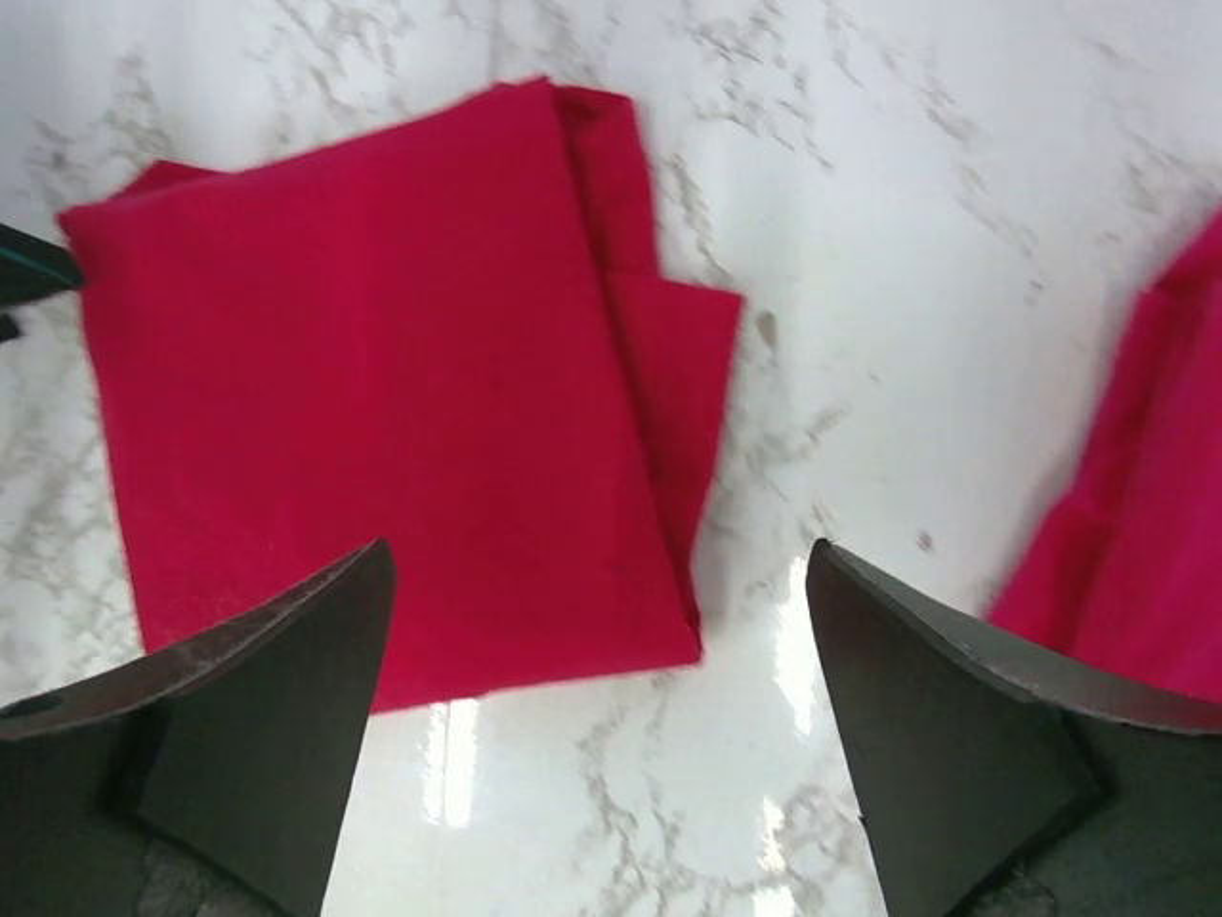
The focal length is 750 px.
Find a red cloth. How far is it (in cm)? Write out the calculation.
Position in the image: (413, 335)
Edge pixels: (111, 468), (730, 348)
Size in the image = √((730 - 111)² + (468 - 348)²) = 631 px
Real size ≈ 22.5 cm
Depth = focal length · real size / size in the image = 750 · 22.5 / 631 = 26.7 cm
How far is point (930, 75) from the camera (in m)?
0.265
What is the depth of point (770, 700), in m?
0.273
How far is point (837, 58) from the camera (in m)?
0.269
